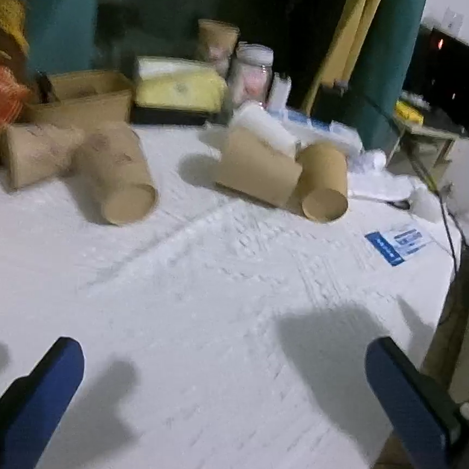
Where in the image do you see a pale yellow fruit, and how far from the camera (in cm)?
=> pale yellow fruit not visible
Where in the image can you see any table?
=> column 205, row 308
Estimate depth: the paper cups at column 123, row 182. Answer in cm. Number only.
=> 28.7
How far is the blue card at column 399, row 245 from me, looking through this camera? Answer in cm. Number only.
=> 39.6
